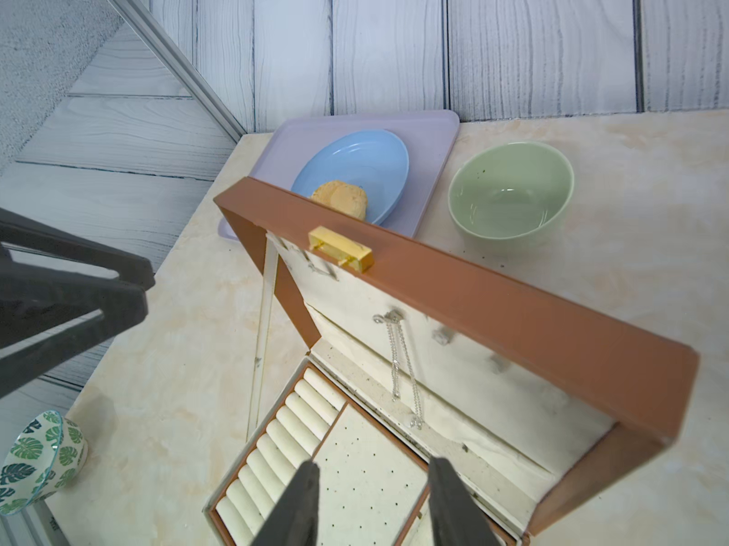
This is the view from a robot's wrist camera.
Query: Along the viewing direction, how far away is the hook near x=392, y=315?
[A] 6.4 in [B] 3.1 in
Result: A
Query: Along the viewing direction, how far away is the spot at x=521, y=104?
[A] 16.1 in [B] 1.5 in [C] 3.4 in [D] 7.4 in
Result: A
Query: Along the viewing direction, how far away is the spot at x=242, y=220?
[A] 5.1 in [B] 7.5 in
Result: B
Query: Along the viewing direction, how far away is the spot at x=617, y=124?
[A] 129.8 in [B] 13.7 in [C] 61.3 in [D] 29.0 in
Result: B
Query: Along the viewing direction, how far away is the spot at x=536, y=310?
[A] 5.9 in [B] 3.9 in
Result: B
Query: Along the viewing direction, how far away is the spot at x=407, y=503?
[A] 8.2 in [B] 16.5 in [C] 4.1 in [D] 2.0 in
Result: A
